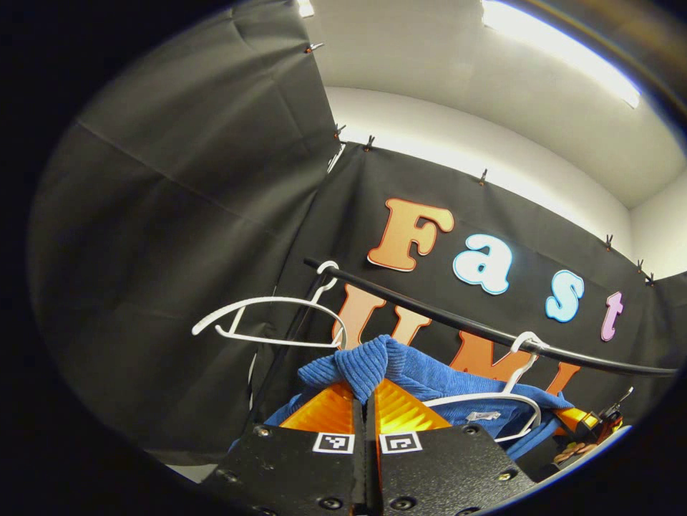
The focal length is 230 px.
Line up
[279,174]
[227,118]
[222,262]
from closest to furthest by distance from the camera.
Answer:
1. [227,118]
2. [222,262]
3. [279,174]

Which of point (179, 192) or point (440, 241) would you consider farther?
point (440, 241)

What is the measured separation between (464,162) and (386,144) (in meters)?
0.458

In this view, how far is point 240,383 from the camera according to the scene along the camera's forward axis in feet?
2.715

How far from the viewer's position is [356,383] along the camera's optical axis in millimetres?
108

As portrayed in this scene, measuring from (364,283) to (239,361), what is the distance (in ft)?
2.624

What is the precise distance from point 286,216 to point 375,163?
0.540m

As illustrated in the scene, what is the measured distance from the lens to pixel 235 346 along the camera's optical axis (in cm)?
78.1

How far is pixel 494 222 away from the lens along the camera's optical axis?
2.549ft

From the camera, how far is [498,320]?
638 millimetres

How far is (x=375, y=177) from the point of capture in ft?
3.367

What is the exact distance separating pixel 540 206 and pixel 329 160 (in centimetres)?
107.1

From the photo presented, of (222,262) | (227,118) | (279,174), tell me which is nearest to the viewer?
(227,118)

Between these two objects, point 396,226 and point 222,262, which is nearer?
point 222,262

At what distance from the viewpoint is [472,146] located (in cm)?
98.5

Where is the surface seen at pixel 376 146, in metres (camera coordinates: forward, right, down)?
(1.151, 0.170, -0.719)

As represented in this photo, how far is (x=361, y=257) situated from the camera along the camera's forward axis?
899mm

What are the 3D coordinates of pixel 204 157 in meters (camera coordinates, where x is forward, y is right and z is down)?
(0.464, -0.371, -0.295)

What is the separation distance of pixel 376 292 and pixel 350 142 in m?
1.121

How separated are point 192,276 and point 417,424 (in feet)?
2.295

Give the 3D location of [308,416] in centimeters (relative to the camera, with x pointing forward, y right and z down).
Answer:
(7.9, -1.8, 8.0)

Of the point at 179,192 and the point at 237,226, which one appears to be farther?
the point at 237,226

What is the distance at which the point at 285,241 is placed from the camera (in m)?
0.958
